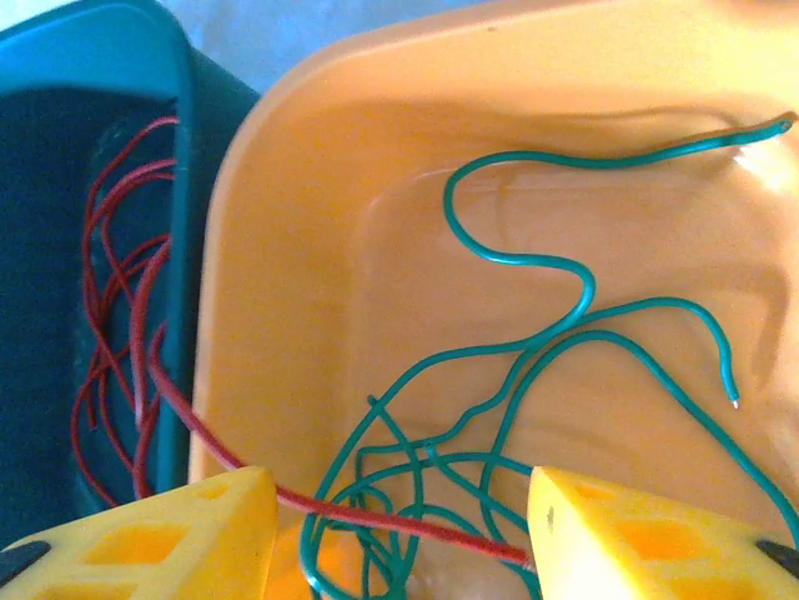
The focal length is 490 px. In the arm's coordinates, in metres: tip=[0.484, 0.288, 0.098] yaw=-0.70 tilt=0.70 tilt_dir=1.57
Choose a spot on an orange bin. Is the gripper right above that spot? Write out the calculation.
Orange bin: pixel (340, 278)
Spot straight below the gripper: (511, 428)
Offset right in the picture: about -0.059 m
Offset up in the picture: about 0.051 m
Picture right, in the arm's axes = (cos(yaw), sin(yaw)) = (cos(-0.70), sin(-0.70)) = (0.765, -0.644)
Picture up, in the arm's axes = (-sin(yaw), cos(yaw)) = (0.644, 0.765)
Move = offset right * picture right + offset up * picture up = -0.059 * (0.765, -0.644) + 0.051 * (0.644, 0.765) = (-0.012, 0.077) m
Goal = tip + move = (0.484, 0.288) + (-0.012, 0.077) = (0.472, 0.365) m
Distance to move = sqrt((-0.012)^2 + 0.077^2) = 0.078 m
Lined up (within 0.02 m)? 0.078 >= 0.02, so no
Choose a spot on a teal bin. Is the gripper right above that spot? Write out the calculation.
Teal bin: pixel (95, 68)
Spot straight below the gripper: (511, 428)
Offset right in the picture: about -0.161 m
Offset up in the picture: about 0.142 m
Picture right, in the arm's axes = (cos(yaw), sin(yaw)) = (cos(-0.70), sin(-0.70)) = (0.765, -0.644)
Picture up, in the arm's axes = (-sin(yaw), cos(yaw)) = (0.644, 0.765)
Move = offset right * picture right + offset up * picture up = -0.161 * (0.765, -0.644) + 0.142 * (0.644, 0.765) = (-0.032, 0.212) m
Goal = tip + move = (0.484, 0.288) + (-0.032, 0.212) = (0.452, 0.500) m
Distance to move = sqrt((-0.032)^2 + 0.212^2) = 0.214 m
Lined up (within 0.02 m)? 0.214 >= 0.02, so no
